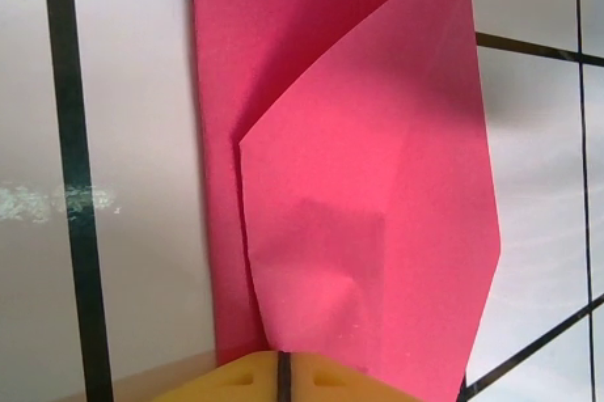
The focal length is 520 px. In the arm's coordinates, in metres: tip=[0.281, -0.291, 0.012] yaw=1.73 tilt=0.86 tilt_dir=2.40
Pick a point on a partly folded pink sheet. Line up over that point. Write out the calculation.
Partly folded pink sheet: at (358, 201)
Spot straight below the gripper: (267, 372)
Error right in the picture ≈ 0.023 m
Error up in the picture ≈ 0.033 m
Picture right, in the arm's axes = (cos(yaw), sin(yaw)) = (cos(1.73), sin(1.73)) = (-0.159, 0.987)
Picture up, in the arm's axes = (-sin(yaw), cos(yaw)) = (-0.987, -0.159)
Move = error right · picture right + error up · picture up = 0.023 · (-0.159, 0.987) + 0.033 · (-0.987, -0.159) = (-0.036, 0.017) m
Goal = tip + move = (0.281, -0.291) + (-0.036, 0.017) = (0.245, -0.274) m
Distance to move = √((-0.036)² + 0.017²) = 0.040 m
Lined up before the move (within 0.02 m)? 0.040 ≥ 0.02, so no
